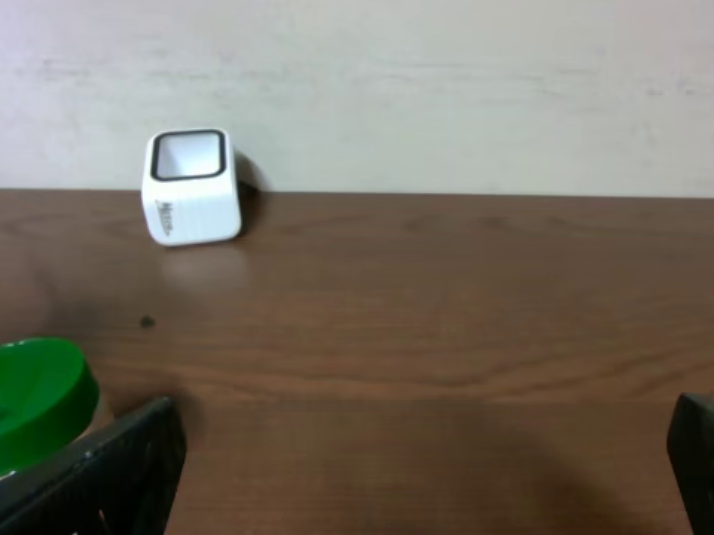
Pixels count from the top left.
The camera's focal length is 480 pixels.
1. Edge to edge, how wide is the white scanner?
3.4in
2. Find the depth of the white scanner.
18.4in
